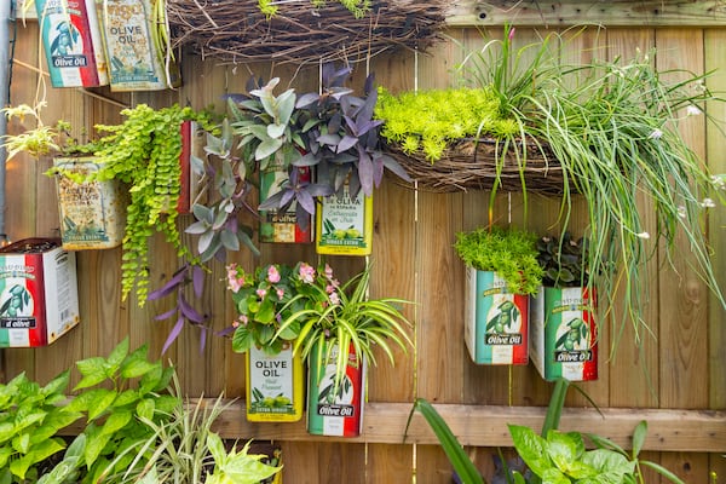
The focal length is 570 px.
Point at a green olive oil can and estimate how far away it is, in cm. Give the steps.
Pixel: (495, 321)
Endpoints: (480, 271), (507, 363)
Span in pixels = √((507 − 480)² + (363 − 271)²) = 96 px
Physical span ≈ 23.0 cm
Distance = focal length × physical span / span in pixels = 570 × 23.0 / 96 = 136.6 cm
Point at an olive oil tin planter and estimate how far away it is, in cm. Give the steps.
Pixel: (333, 399)
Endpoints: (333, 434), (338, 347)
Span in pixels = √((338 − 333)² + (434 − 347)²) = 87 px
Physical span ≈ 21.3 cm
Distance = focal length × physical span / span in pixels = 570 × 21.3 / 87 = 139.6 cm
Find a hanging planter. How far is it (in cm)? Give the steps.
Pixel: (564, 312)
Endpoints: (564, 234), (566, 379)
Span in pixels = √((566 − 564)² + (379 − 234)²) = 145 px
Physical span ≈ 34.5 cm
Distance = focal length × physical span / span in pixels = 570 × 34.5 / 145 = 135.6 cm
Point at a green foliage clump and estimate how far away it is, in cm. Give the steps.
Pixel: (148, 184)
Endpoints: (140, 305), (148, 107)
Span in pixels = √((148 − 140)² + (305 − 107)²) = 198 px
Physical span ≈ 47.6 cm
Distance = focal length × physical span / span in pixels = 570 × 47.6 / 198 = 137.0 cm
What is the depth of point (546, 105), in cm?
131.8
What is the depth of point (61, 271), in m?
1.465
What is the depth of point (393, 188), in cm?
154.9
